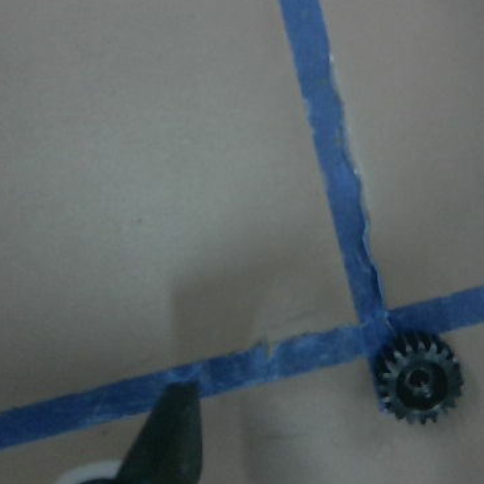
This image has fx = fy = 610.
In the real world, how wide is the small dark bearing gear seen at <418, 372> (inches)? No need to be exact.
~1 inch
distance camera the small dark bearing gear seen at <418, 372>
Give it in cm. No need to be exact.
~16 centimetres
